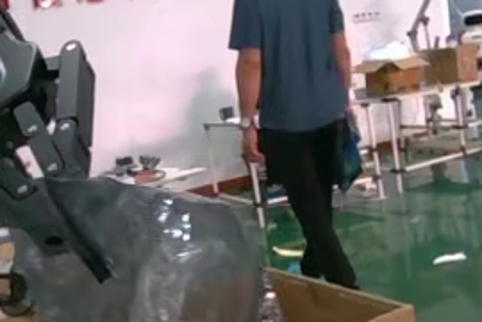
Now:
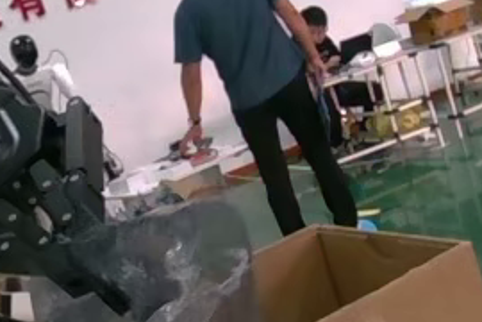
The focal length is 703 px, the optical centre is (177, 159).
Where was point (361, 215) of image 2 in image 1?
[289, 256]
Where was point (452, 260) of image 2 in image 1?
out of view
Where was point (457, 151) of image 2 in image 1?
[395, 204]
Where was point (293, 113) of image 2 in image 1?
moved
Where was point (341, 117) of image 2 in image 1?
hidden
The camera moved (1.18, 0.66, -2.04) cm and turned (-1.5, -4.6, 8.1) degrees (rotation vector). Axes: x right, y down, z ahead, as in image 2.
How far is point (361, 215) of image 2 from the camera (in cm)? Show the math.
In image 1: (289, 256)
Lens distortion: small
With the camera's turn undone = (289, 256) rotated by (1.5, 4.6, -8.1) degrees = (359, 218)
Shift in y = 218 - 215 = 3 px, too small to triangulate
Depth ≈ 383.1 cm
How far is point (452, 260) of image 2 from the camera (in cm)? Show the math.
In image 1: out of view, so can't triangulate
Depth ≈ 62.3 cm
